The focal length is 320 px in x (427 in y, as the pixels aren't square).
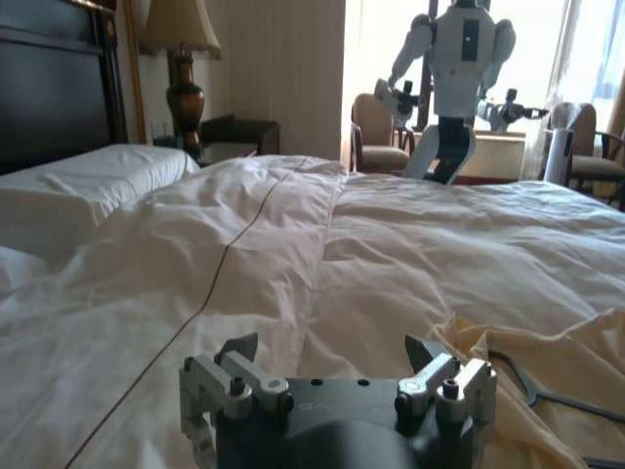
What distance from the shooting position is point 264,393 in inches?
4.99

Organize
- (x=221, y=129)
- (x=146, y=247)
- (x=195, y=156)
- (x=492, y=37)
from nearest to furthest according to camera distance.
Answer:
(x=146, y=247), (x=492, y=37), (x=195, y=156), (x=221, y=129)

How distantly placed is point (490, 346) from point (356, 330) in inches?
8.27

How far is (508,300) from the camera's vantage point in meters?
0.62

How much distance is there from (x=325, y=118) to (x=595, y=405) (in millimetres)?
2997

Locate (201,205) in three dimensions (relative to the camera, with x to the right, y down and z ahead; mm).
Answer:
(-291, -62, 797)

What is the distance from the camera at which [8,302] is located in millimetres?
506

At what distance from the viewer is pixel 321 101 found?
10.388 ft

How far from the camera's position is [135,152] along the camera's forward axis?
1.29 metres

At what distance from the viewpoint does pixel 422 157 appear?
173.6 centimetres

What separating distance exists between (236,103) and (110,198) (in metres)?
2.50

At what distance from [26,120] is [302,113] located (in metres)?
2.33

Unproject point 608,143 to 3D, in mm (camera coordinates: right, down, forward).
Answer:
(3180, -777, 3441)

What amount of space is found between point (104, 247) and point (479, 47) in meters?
1.67

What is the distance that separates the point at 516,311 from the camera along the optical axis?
593 mm

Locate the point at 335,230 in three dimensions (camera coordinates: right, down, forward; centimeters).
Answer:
(5.1, -1.7, 89.0)

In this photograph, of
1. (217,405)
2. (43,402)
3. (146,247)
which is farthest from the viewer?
(146,247)

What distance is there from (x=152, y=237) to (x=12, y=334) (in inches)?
9.53

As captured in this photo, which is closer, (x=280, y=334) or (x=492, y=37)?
(x=280, y=334)

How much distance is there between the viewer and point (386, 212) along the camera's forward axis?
103.4 cm

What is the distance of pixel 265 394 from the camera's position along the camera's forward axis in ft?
0.41

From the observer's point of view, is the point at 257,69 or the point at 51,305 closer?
the point at 51,305

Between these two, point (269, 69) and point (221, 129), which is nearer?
point (221, 129)
